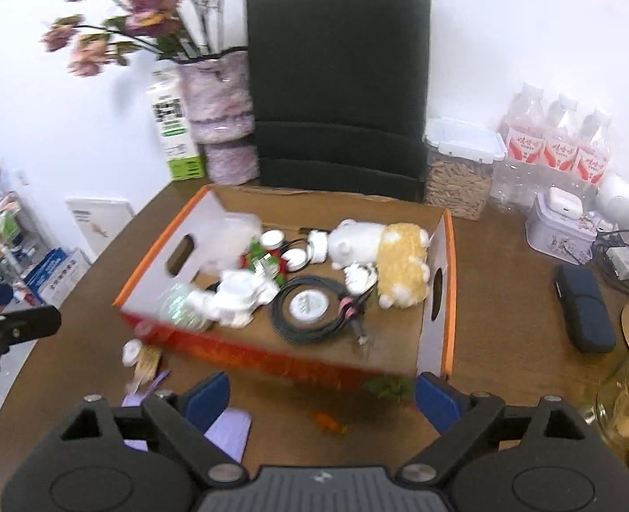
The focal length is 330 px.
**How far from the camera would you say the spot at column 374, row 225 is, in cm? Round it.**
38 cm

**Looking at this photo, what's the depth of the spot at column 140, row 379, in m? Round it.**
0.30 m

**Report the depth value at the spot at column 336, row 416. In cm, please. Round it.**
27 cm

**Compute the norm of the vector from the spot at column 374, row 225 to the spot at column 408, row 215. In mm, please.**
47 mm

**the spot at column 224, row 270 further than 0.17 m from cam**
Yes

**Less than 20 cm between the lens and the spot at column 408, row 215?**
No

